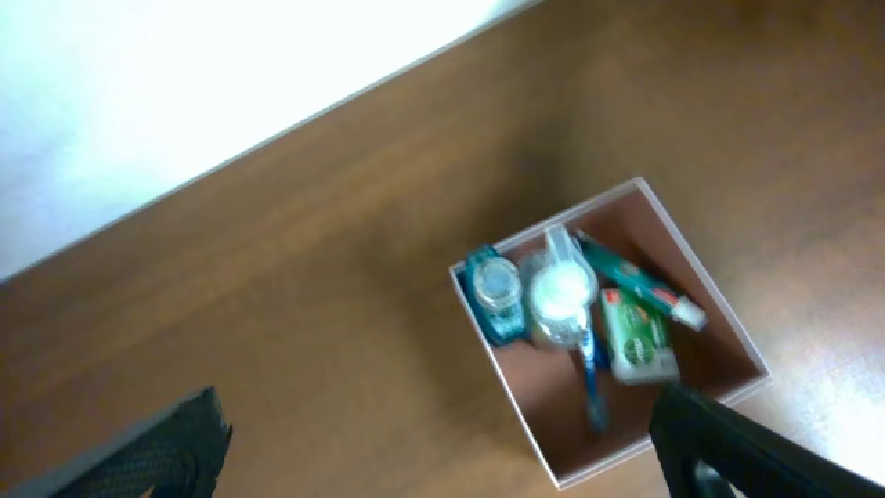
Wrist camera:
right shift needed to reach the toothpaste tube at pixel (603,260)? (yes/no)
Yes.
The toothpaste tube at pixel (603,260) — how far ahead of the fingertips along the approach axis? No need to be exact.
I'd say 32 centimeters.
Question for the scene: gripper goes 20 centimeters ahead in its facing direction — is the green packet still beyond it? (yes/no)
Yes.
How much lateral travel brings the tool tip in line with the green packet? No need to be exact.
Roughly 19 centimeters right.
